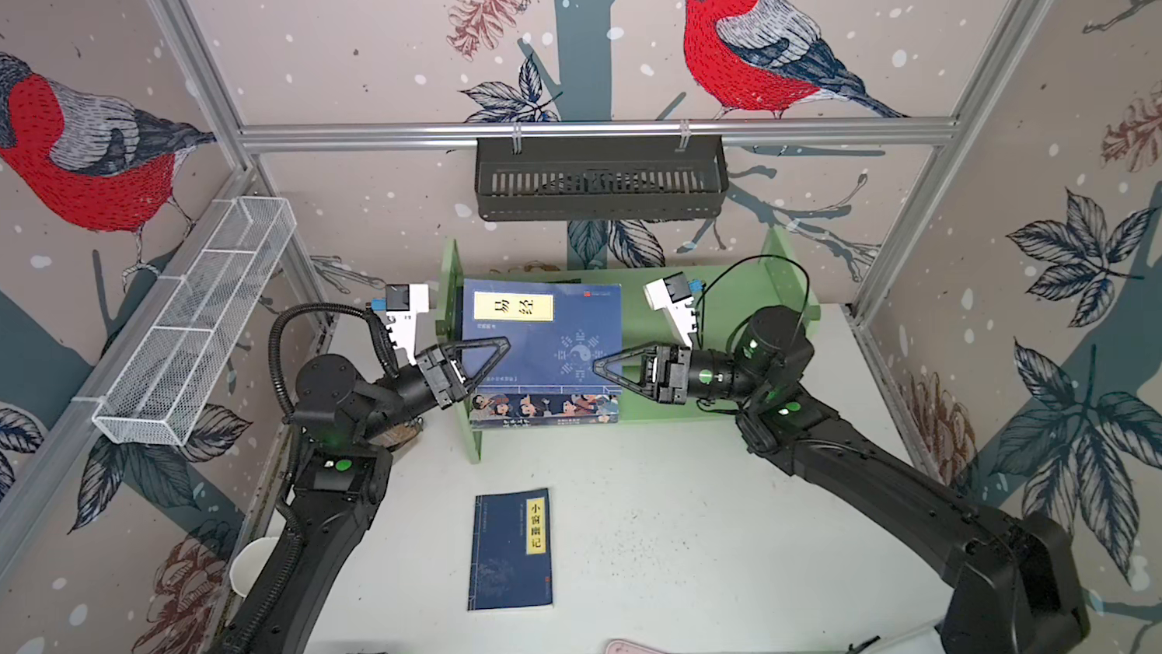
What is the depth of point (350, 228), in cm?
110.9
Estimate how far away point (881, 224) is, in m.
1.10
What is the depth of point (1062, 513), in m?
0.76
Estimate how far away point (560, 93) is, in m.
0.92
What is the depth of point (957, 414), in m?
0.97
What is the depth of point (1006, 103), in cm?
87.8
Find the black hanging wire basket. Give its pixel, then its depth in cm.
(520, 178), 95.3 cm
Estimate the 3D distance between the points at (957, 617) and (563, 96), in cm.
86.1
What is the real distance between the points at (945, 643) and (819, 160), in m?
0.81
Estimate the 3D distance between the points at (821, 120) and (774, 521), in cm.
67.5
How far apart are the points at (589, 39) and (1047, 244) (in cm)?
71.0
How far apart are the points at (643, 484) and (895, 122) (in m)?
0.74
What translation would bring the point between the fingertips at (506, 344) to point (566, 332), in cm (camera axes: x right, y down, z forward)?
7.0, -1.4, 0.2
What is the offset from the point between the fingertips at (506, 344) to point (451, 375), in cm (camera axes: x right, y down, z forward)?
-5.5, 3.6, -4.0
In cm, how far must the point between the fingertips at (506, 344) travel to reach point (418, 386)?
11.3
